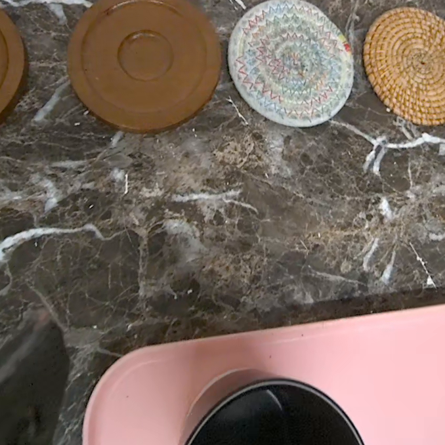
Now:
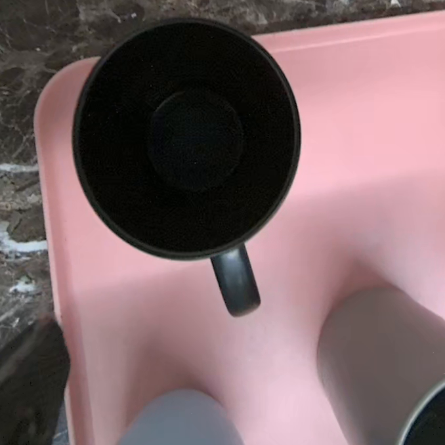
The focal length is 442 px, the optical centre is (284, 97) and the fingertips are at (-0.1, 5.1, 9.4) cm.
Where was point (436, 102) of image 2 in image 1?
out of view
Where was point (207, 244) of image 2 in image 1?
out of view
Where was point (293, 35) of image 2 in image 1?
[340, 322]
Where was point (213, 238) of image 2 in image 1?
out of view
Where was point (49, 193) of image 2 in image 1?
out of view
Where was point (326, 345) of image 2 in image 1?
out of view
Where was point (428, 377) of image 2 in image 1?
out of view
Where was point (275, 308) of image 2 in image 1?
out of view
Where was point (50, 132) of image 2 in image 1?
[96, 428]
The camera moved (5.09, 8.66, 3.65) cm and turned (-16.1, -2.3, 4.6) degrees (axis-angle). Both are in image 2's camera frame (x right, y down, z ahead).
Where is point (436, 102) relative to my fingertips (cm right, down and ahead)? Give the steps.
In image 1: out of view, so can't triangulate
Estimated depth ≈ 30.3 cm
Right of the camera = (x − centre x) × depth / focal length = (436 − 284) × 30.3 / 442 = 10.4 cm
Down from the camera = (y − centre y) × depth / focal length = (102 − 97) × 30.3 / 442 = 0.3 cm
Offset = (right, down, depth) − fingertips = (10.4, 0.3, 30.3) − (-0.1, 5.1, 9.4) = (10.5, -4.8, 20.9) cm
If I closed now, would that point be between the fingertips? no
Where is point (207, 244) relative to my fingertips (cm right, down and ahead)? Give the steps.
In image 1: out of view, so can't triangulate
Estimated depth ≈ 17.9 cm
Right of the camera ≈ -3.1 cm
Down from the camera ≈ 5.5 cm
Offset = (right, down, depth) − fingertips = (-3.1, 5.5, 17.9) − (-0.1, 5.1, 9.4) = (-3.0, 0.4, 8.5) cm
If I closed now, would that point be between the fingertips? no
